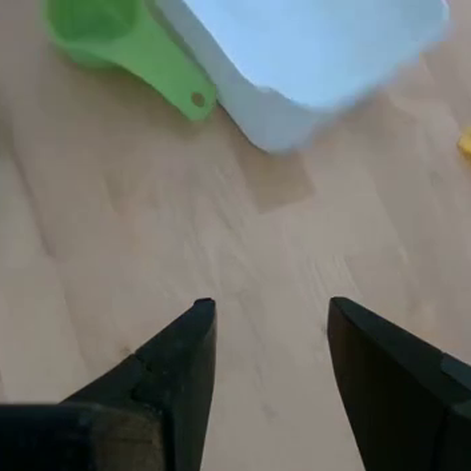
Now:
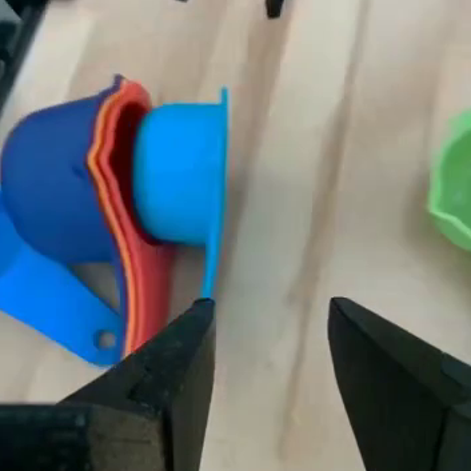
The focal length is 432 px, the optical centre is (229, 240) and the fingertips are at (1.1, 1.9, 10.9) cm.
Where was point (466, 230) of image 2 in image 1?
[90, 48]
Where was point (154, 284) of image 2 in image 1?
out of view
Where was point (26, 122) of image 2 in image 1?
out of view
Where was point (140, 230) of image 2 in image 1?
out of view
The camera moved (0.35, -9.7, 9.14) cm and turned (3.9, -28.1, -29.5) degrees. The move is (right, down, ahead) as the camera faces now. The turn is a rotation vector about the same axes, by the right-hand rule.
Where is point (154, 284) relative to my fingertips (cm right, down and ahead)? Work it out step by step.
Same point in image 1: out of view, so can't triangulate
Estimated depth ≈ 20.9 cm
Right of the camera = (x − centre x) × depth / focal length = (154 − 229) × 20.9 / 432 = -3.6 cm
Down from the camera = (y − centre y) × depth / focal length = (284 − 240) × 20.9 / 432 = 2.1 cm
Offset = (right, down, depth) − fingertips = (-3.6, 2.1, 20.9) − (1.1, 1.9, 10.9) = (-4.7, 0.2, 10.0) cm
Between the fingers? no
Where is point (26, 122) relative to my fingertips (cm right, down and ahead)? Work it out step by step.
Same point in image 1: out of view, so can't triangulate
Estimated depth ≈ 19.8 cm
Right of the camera = (x − centre x) × depth / focal length = (26 − 229) × 19.8 / 432 = -9.3 cm
Down from the camera = (y − centre y) × depth / focal length = (122 − 240) × 19.8 / 432 = -5.4 cm
Offset = (right, down, depth) − fingertips = (-9.3, -5.4, 19.8) − (1.1, 1.9, 10.9) = (-10.4, -7.3, 8.9) cm
Between the fingers? no
